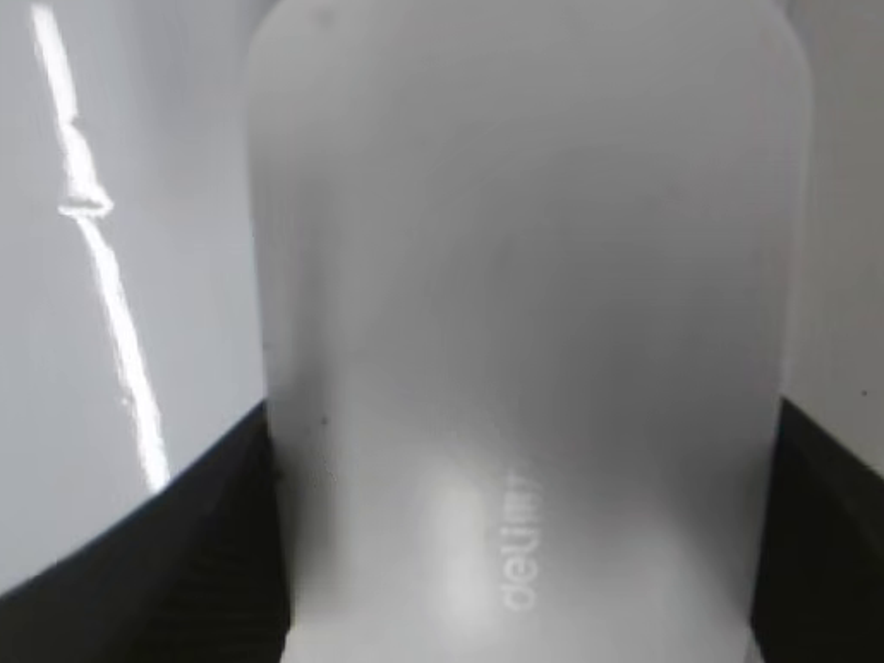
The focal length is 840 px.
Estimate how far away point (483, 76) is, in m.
0.091
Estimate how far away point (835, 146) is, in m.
0.136
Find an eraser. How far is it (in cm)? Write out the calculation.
Location: (524, 284)
Endpoints: (265, 335), (783, 335)
Size in pixels = 783 - 265 = 518 px
True size: about 6.1 cm
Distance from the camera = focal length * true size / size in pixels = 840 * 6.1 / 518 = 9.9 cm
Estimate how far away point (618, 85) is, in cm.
9.1
